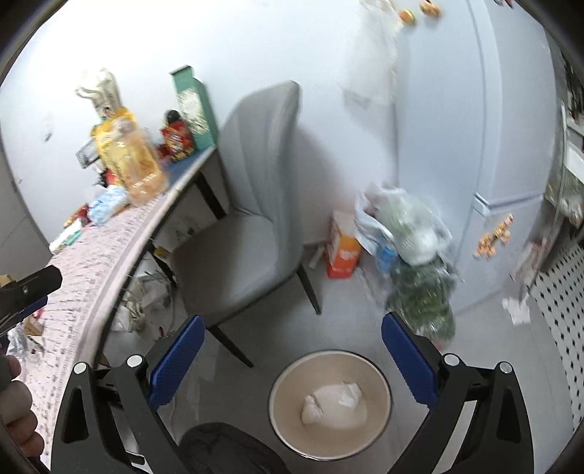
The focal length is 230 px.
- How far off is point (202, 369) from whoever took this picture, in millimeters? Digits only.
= 869
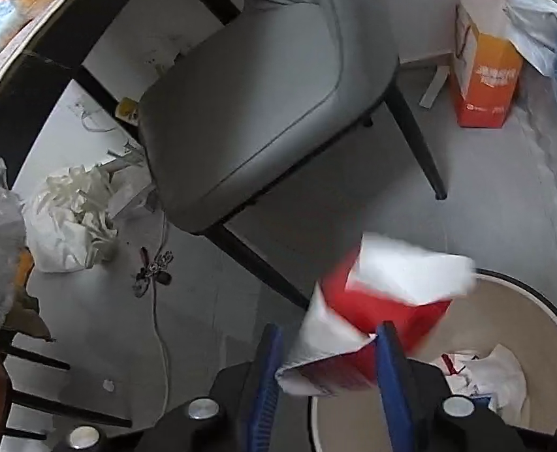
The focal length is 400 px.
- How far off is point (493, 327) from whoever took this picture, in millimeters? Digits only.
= 387
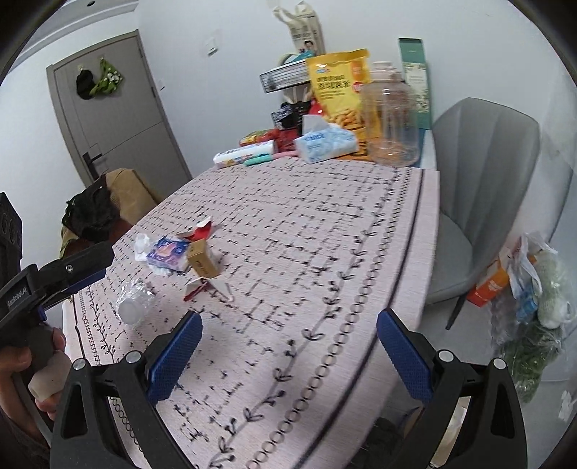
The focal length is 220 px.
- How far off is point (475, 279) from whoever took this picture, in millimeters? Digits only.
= 462
